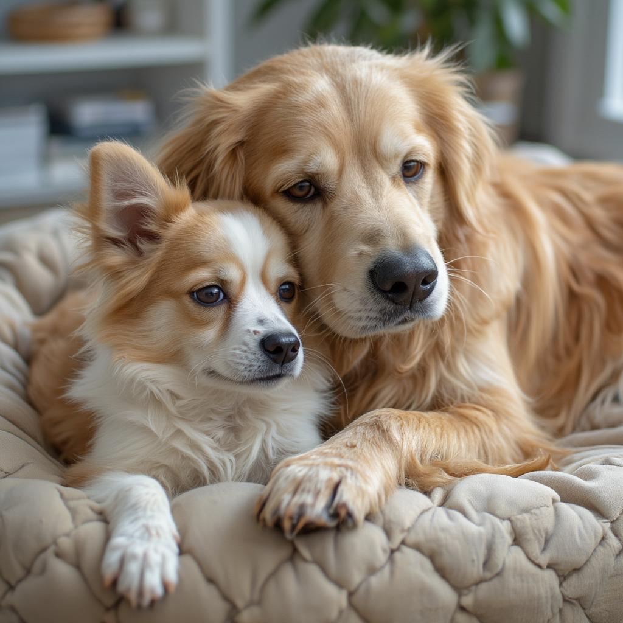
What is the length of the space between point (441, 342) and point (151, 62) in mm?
2160

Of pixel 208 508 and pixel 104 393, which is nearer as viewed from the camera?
pixel 208 508

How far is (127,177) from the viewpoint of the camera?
1314mm

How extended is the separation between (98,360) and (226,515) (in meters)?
0.45

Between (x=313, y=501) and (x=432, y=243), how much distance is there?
1.74 ft

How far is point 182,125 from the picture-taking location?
1.63 m

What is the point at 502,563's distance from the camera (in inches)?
44.4

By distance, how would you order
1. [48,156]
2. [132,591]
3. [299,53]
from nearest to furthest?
[132,591] < [299,53] < [48,156]

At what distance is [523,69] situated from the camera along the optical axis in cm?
396

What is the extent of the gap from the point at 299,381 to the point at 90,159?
1.74 ft

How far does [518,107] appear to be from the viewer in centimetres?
386

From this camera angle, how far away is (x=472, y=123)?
1.61 m

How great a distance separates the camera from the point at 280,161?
1413 mm

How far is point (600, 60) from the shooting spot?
3.41m

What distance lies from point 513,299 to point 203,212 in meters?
0.69

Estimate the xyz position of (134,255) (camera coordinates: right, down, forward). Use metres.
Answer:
(-0.30, -0.10, 1.36)

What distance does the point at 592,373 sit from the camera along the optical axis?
1.79 meters

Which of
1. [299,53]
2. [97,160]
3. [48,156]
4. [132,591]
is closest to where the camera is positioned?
[132,591]

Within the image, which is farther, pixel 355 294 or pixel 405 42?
pixel 405 42

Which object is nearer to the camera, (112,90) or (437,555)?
(437,555)

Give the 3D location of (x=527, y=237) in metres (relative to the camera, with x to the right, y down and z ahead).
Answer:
(0.47, -0.16, 1.72)

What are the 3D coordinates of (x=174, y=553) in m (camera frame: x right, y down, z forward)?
(-0.18, 0.33, 1.07)

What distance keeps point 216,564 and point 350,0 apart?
2.86m
